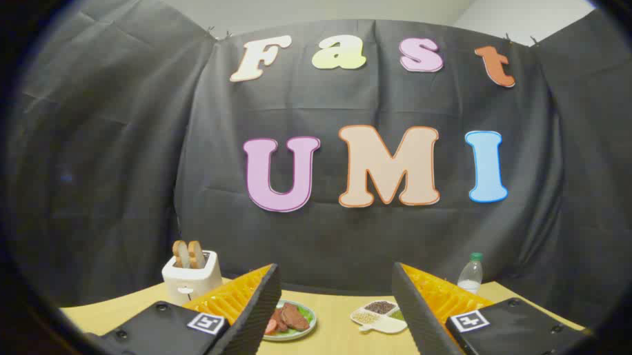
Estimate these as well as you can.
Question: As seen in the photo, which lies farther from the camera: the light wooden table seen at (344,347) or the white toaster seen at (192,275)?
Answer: The white toaster

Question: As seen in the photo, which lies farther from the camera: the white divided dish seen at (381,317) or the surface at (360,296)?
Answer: The surface at (360,296)

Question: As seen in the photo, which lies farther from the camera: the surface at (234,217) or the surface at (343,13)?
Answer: The surface at (343,13)

